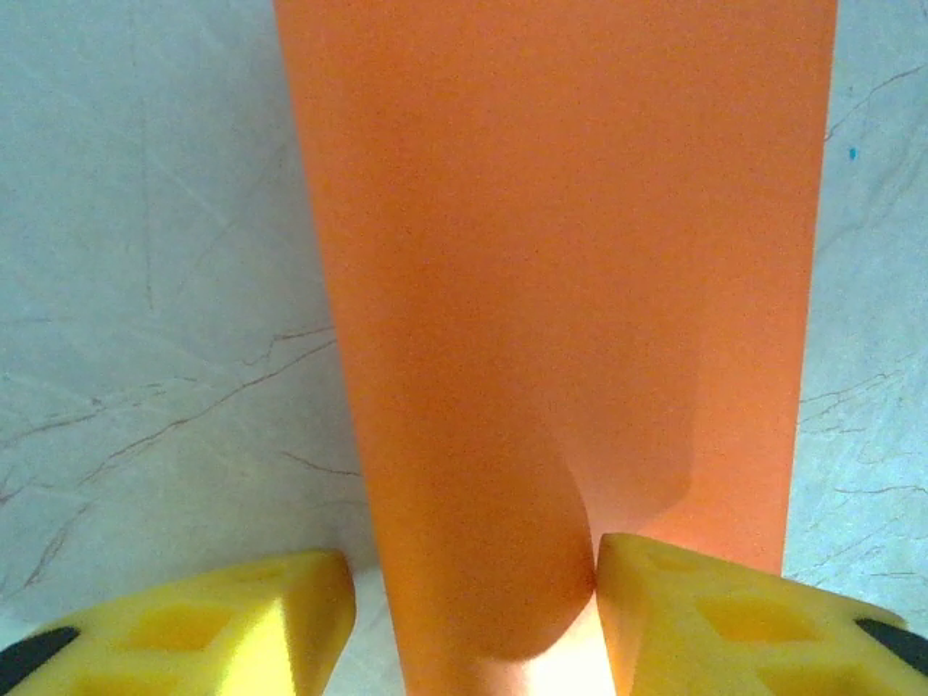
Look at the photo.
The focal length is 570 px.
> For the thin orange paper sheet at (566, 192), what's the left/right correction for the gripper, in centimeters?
Around 1.5 centimeters right.
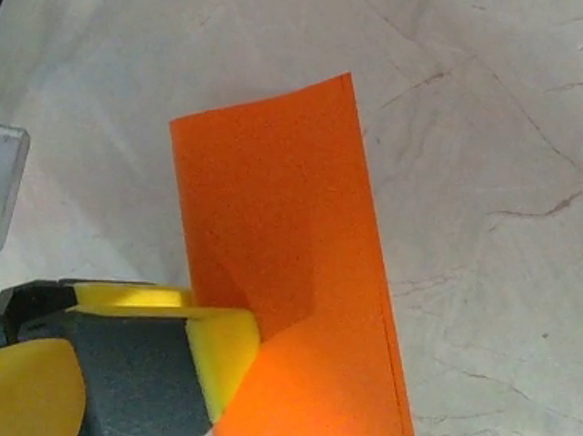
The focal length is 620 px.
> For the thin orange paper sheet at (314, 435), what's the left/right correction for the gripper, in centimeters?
Around 2.5 centimeters left.
